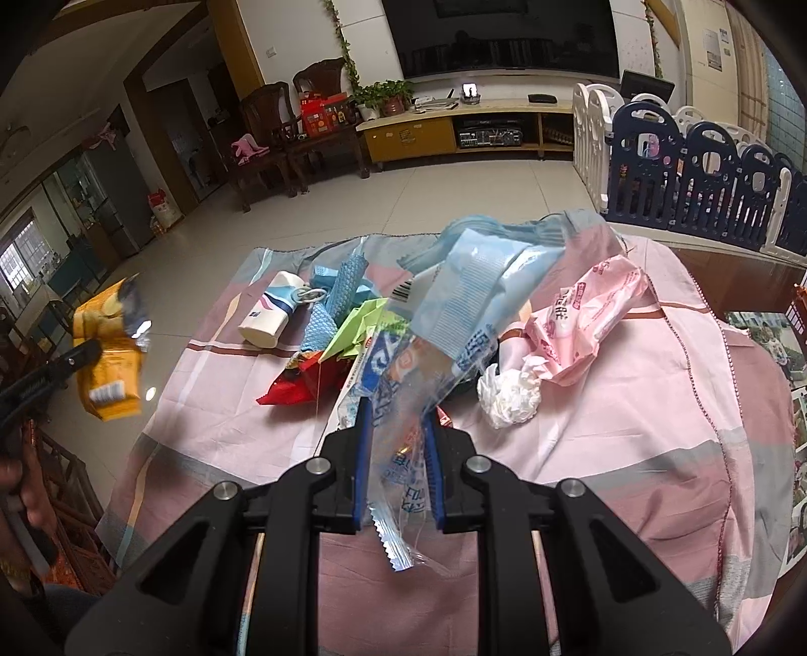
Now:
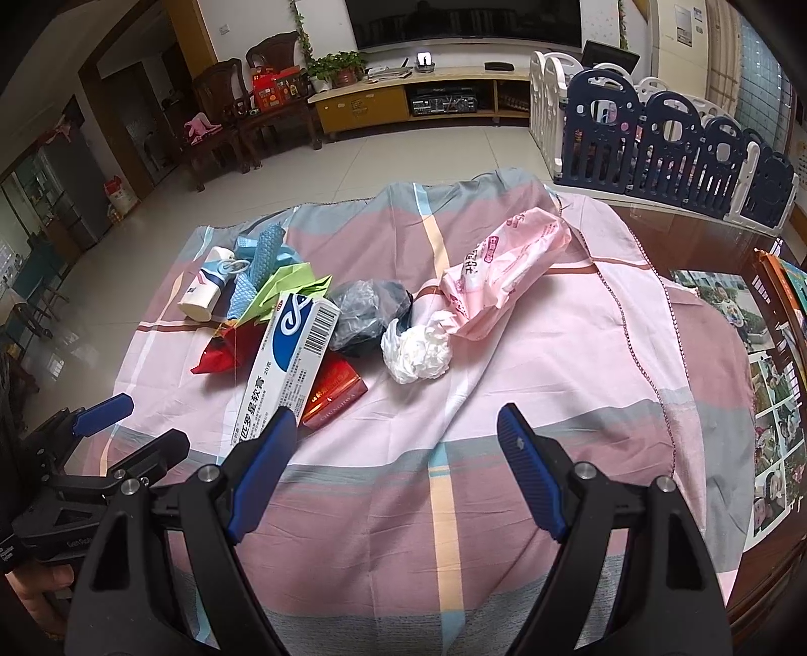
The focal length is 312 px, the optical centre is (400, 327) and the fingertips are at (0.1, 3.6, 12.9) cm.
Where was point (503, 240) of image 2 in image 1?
[589, 287]
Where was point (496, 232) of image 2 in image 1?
[583, 279]
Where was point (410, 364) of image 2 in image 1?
[506, 410]
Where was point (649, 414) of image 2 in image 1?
[712, 454]
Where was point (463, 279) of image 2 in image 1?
[553, 324]
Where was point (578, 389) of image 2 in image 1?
[652, 432]
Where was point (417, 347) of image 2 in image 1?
[513, 392]
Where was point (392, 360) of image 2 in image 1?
[490, 405]
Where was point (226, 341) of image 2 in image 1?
[304, 375]
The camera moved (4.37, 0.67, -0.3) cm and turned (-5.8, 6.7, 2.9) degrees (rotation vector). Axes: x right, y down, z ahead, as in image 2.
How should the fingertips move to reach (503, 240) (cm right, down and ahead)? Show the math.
Match in image 1: (589, 287)
Lens distortion: too large to triangulate
Depth by eye ≈ 23.5 cm
Right of the camera ≈ 8.3 cm
Down from the camera ≈ -7.0 cm
Offset = (right, down, depth) − fingertips = (8.3, -7.0, 23.5) − (0.1, 3.6, 12.9) = (8.2, -10.6, 10.6) cm
Between the fingers? no
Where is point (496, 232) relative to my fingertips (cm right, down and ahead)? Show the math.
Match in image 1: (583, 279)
Lens distortion: too large to triangulate
Depth by eye ≈ 23.5 cm
Right of the camera ≈ 7.8 cm
Down from the camera ≈ -7.7 cm
Offset = (right, down, depth) − fingertips = (7.8, -7.7, 23.5) − (0.1, 3.6, 12.9) = (7.7, -11.3, 10.6) cm
Between the fingers? no
